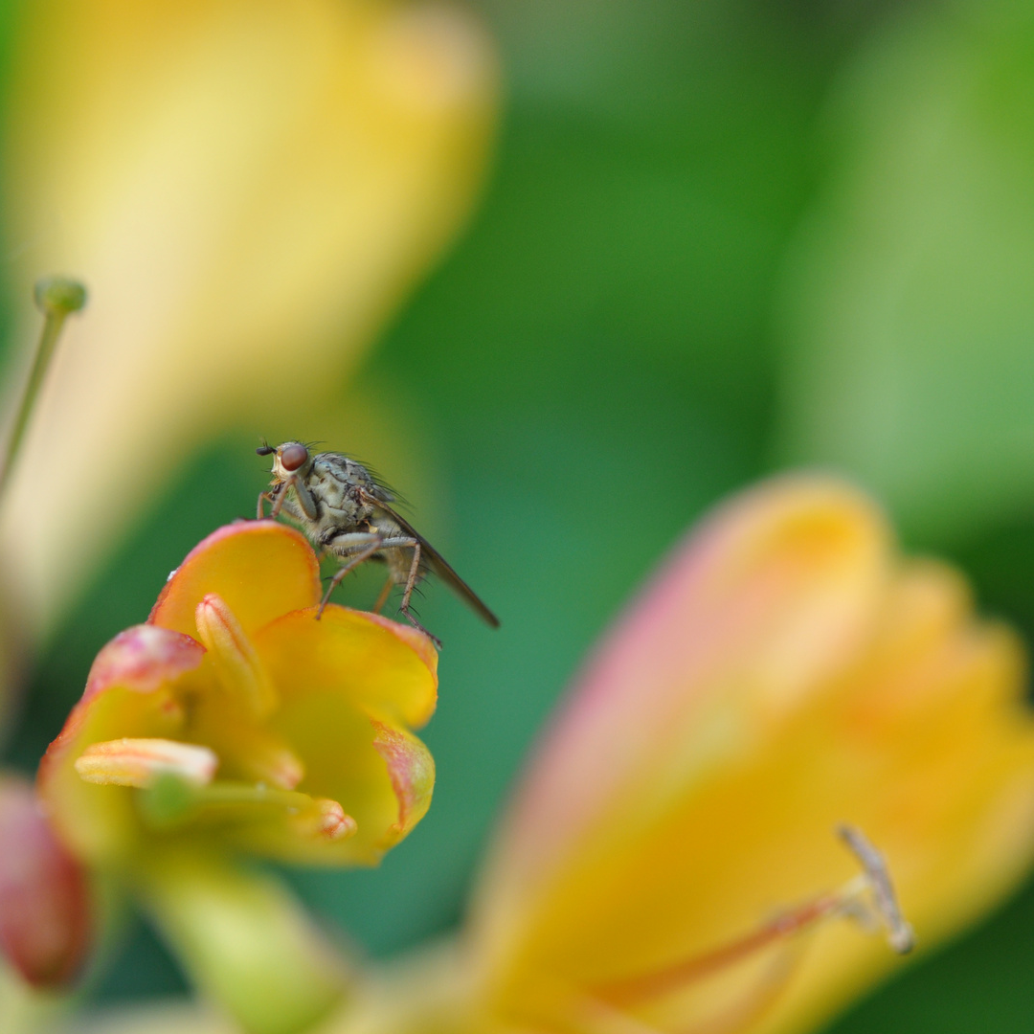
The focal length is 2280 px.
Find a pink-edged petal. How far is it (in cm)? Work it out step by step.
Location: (702, 663)
Opposite edges: (477, 909), (866, 497)
Size in pixels = √((866 - 477)² + (909 - 497)²) = 567 px
Physical size ≈ 1.8 cm
Distance from the camera = focal length × physical size / size in pixels = 2280 × 1.8 / 567 = 7.2 cm
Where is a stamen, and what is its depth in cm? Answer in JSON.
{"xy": [781, 930], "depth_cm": 7.1}
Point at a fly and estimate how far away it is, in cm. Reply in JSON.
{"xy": [354, 524], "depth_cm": 5.9}
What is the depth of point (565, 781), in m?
0.075
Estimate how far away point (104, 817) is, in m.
0.063
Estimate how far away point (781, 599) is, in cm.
7.4
